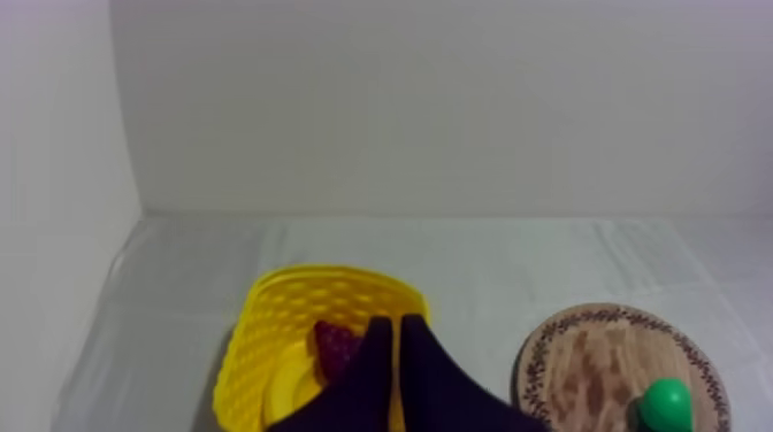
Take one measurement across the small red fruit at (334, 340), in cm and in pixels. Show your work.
Physical size ~ 5.6 cm
Edge pixels: (318, 367), (343, 326)
Size in pixels = sqrt((343 - 318)**2 + (367 - 326)**2) = 48 px
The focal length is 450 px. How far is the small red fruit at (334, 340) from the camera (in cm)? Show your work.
Distance from the camera = focal length * physical size / size in pixels = 450 * 5.6 / 48 = 52.5 cm
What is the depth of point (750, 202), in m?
0.842
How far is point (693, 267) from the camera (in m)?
0.717
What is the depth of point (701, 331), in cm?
58.3
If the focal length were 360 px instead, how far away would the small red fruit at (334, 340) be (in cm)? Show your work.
Distance from the camera = focal length * physical size / size in pixels = 360 * 5.6 / 48 = 42.0 cm
